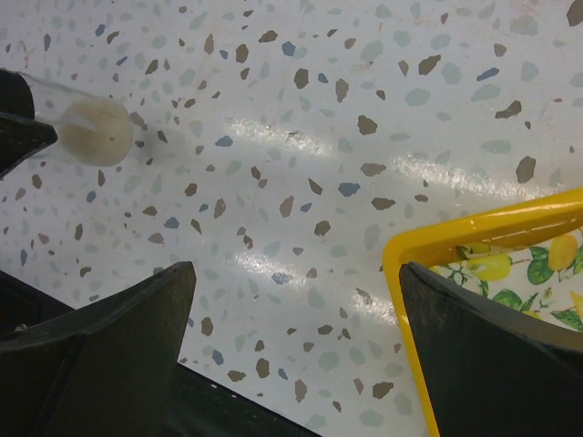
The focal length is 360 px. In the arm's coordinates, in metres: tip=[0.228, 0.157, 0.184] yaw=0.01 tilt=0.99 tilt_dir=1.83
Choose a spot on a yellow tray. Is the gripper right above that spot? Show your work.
Yellow tray: pixel (526, 223)
Going straight down, the gripper lands at: (367, 257)
Offset right in the image ≈ 0.108 m
Offset up in the image ≈ 0.022 m
Image right, in the arm's axes = (cos(yaw), sin(yaw)) = (cos(0.01), sin(0.01)) = (1.000, 0.010)
Image up, in the arm's axes = (-sin(yaw), cos(yaw)) = (-0.010, 1.000)
Move = offset right × image right + offset up × image up = 0.108 × (1.000, 0.010) + 0.022 × (-0.010, 1.000) = (0.108, 0.023) m
Goal = tip + move = (0.228, 0.157) + (0.108, 0.023) = (0.336, 0.180) m
Distance to move = √(0.108² + 0.023²) = 0.110 m
Lined up (within 0.02 m)? 0.110 ≥ 0.02, so no
